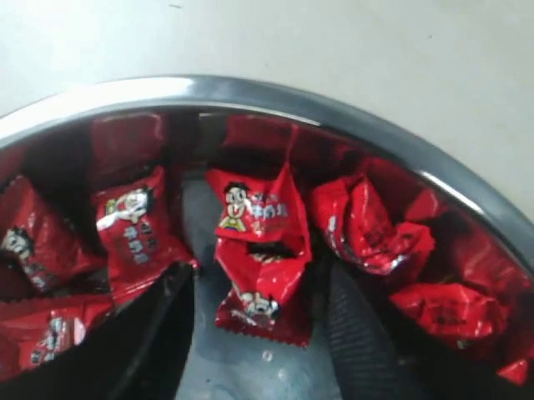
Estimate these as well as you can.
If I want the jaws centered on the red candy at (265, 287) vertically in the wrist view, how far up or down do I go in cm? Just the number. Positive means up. 0.4
